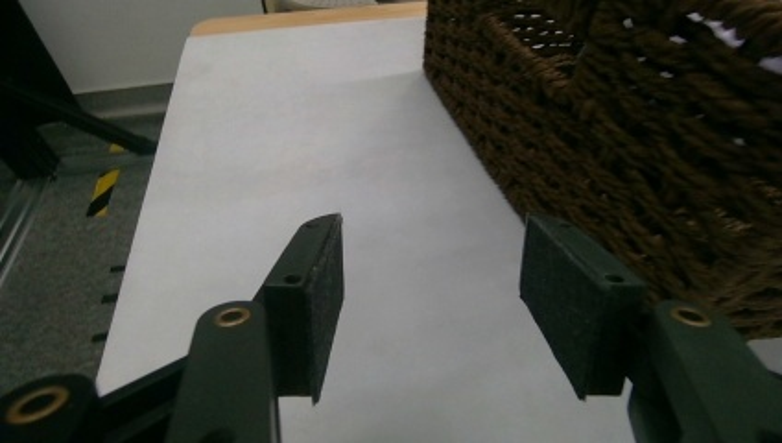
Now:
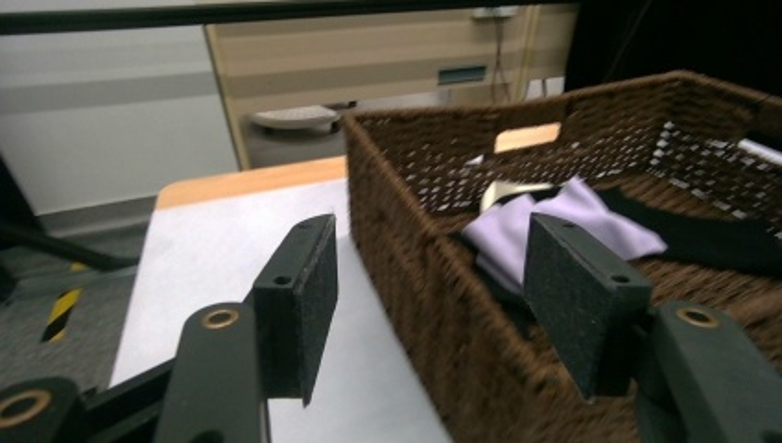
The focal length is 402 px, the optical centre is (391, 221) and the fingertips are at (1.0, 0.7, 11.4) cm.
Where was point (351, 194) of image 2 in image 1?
[430, 14]
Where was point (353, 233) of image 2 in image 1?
[427, 65]
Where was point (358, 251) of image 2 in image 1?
[434, 86]
